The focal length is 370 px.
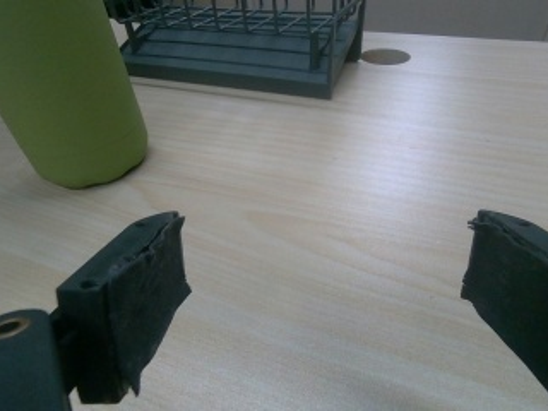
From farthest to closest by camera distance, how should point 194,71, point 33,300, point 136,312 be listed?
point 194,71 > point 33,300 > point 136,312

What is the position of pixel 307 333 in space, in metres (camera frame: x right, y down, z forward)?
(0.013, 0.050, 0.144)

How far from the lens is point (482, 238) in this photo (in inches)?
3.38

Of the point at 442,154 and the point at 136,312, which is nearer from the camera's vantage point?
the point at 136,312

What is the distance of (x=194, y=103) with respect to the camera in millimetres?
314

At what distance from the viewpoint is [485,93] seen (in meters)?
0.296

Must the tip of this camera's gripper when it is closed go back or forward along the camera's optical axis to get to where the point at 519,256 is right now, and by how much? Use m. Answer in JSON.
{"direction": "back", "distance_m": 0.038}

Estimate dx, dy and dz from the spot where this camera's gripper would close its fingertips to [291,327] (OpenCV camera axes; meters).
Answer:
(-0.007, 0.042, 0.034)

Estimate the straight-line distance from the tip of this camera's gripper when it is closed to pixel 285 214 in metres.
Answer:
0.087

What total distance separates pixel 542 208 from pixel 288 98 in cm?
19.9

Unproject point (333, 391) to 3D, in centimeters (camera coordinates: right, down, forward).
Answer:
(2.0, 6.4, 12.6)

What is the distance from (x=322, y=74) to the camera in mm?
299

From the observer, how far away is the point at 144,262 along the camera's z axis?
2.97 inches

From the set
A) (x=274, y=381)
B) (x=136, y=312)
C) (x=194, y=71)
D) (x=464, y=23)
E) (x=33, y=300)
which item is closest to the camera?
(x=136, y=312)

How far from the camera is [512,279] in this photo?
7.6 cm

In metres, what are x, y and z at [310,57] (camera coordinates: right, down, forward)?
(0.030, -0.121, 0.301)

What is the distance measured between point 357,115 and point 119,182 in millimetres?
173

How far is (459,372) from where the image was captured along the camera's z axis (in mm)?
127

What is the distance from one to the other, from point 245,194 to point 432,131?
0.141 meters

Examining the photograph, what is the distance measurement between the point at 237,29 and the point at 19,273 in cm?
27.8

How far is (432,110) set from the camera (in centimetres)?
27.7

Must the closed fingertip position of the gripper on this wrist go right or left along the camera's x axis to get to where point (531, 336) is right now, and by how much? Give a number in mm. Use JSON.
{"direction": "right", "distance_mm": 37}

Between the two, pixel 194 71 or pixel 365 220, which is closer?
pixel 365 220

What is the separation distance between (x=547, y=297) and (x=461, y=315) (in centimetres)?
8.5

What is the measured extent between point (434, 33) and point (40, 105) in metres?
1.548

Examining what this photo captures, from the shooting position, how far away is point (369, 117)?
0.276 meters

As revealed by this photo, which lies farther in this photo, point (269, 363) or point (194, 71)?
point (194, 71)
